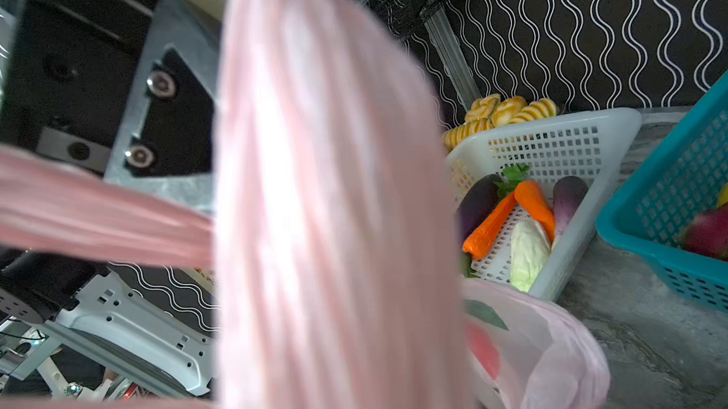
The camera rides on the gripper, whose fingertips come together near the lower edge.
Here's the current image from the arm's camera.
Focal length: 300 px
depth of the pale cabbage at <526, 254>
(Unit: mm) Answer: roughly 365mm
gripper has to go right for the pale cabbage at <526, 254>? Reply YES or NO. Answer: YES
